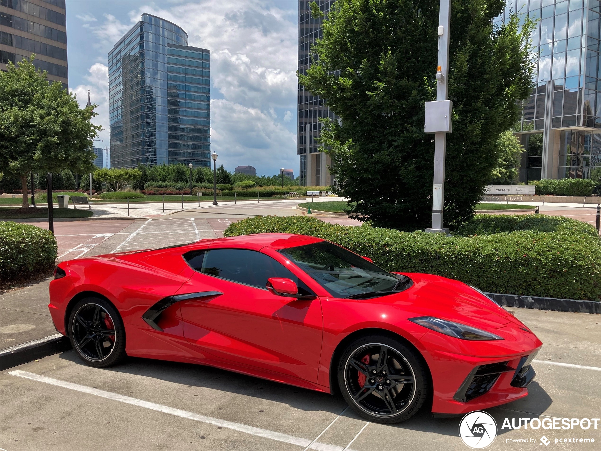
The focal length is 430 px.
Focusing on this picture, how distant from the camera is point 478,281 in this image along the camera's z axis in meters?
6.76

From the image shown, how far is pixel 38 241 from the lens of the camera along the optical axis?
311 inches

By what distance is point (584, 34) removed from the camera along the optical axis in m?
45.7

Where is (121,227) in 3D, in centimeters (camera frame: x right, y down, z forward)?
(-817, 8, 1977)

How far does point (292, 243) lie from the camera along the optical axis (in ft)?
14.0

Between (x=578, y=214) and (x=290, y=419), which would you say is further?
(x=578, y=214)

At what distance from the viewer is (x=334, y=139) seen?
11.0 meters

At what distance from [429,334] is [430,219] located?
787 centimetres

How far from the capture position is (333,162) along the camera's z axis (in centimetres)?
1116

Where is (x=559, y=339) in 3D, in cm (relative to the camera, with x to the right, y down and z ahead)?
(310, 137, 518)

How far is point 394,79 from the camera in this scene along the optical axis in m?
9.45

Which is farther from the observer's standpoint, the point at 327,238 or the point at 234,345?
the point at 327,238

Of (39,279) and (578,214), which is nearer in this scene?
(39,279)

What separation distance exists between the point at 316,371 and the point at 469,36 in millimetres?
8877

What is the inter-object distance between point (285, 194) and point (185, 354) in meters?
56.1

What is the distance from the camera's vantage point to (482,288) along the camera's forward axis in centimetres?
678

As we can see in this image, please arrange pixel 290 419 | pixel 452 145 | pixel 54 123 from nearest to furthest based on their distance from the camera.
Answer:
pixel 290 419 < pixel 452 145 < pixel 54 123

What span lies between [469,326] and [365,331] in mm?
766

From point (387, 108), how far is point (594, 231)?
5.22 meters

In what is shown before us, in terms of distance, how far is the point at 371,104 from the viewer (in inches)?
380

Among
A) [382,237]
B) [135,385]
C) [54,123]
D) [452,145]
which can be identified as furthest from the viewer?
[54,123]

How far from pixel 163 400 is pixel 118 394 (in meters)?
0.46

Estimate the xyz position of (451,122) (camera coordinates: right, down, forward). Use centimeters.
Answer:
(302, -207, 862)
